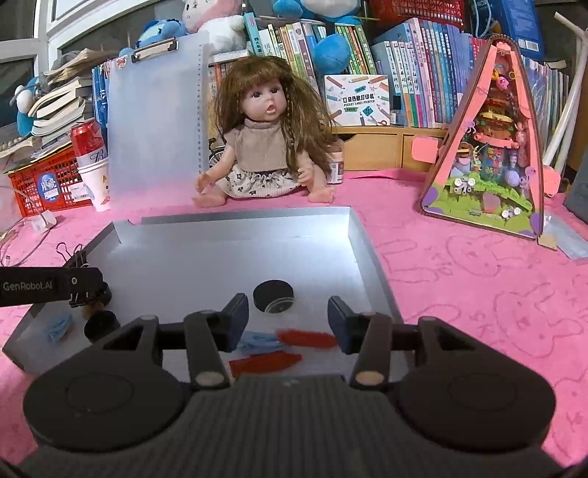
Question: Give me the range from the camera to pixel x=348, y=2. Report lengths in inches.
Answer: Approximately 16.1 in.

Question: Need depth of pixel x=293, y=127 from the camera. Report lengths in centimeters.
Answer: Approximately 39.4 cm.

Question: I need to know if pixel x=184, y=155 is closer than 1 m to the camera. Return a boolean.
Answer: True

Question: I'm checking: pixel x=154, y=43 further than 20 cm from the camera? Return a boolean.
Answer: True

